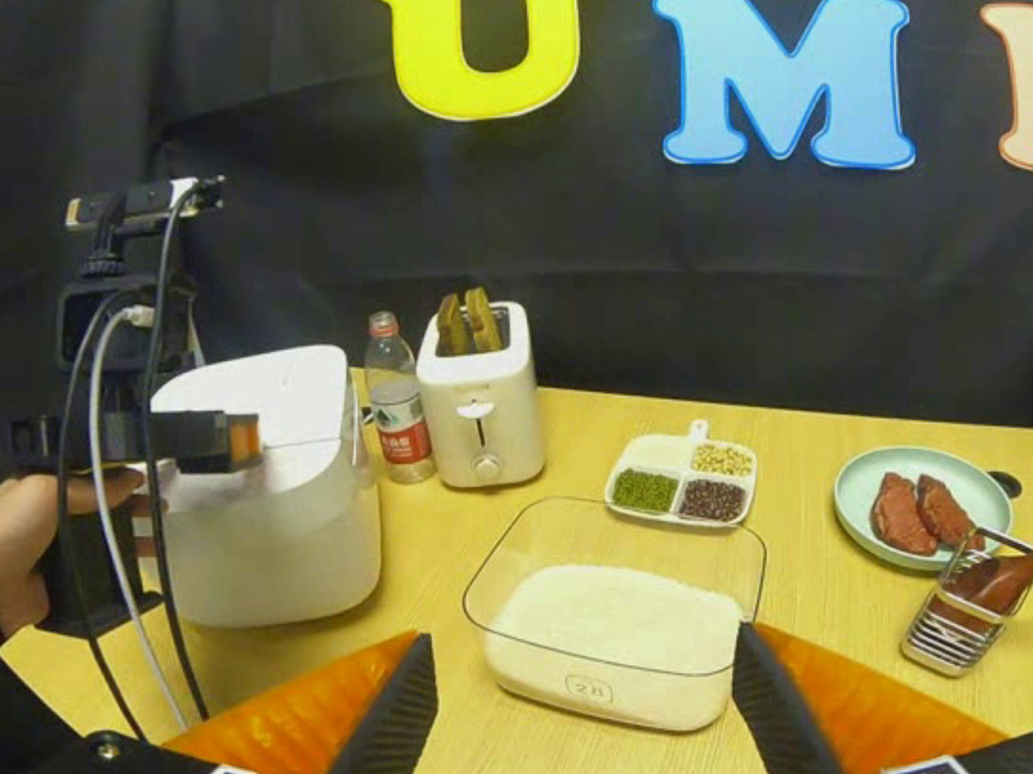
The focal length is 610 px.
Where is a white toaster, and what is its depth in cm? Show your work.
Position in the image: (476, 387)
Edges: (422, 401), (536, 389)
Span in pixels = √((536 − 422)² + (401 − 389)²) = 115 px
Real span ≈ 11.8 cm
Depth = focal length × real span ÷ span in pixels = 610 × 11.8 ÷ 115 = 62.6 cm
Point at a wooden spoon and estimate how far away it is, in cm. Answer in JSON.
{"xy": [994, 580], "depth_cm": 36.0}
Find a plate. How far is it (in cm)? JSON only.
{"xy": [917, 463], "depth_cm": 62.2}
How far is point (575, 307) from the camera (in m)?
0.900
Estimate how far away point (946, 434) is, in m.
0.696
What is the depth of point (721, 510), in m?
0.598
